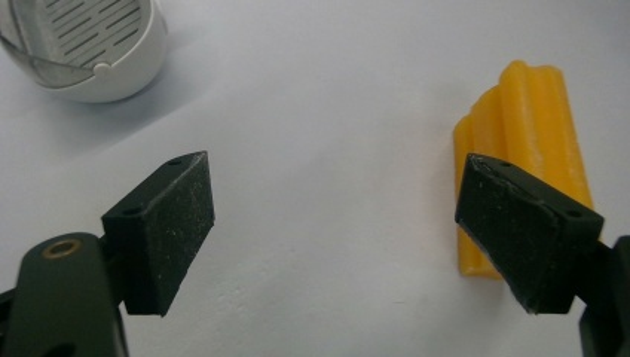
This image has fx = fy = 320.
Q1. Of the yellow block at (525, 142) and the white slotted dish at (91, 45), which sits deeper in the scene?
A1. The white slotted dish.

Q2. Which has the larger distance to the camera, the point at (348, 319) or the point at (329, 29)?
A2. The point at (329, 29).

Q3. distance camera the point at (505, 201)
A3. 83mm.

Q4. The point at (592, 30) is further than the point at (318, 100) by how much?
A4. 44mm.

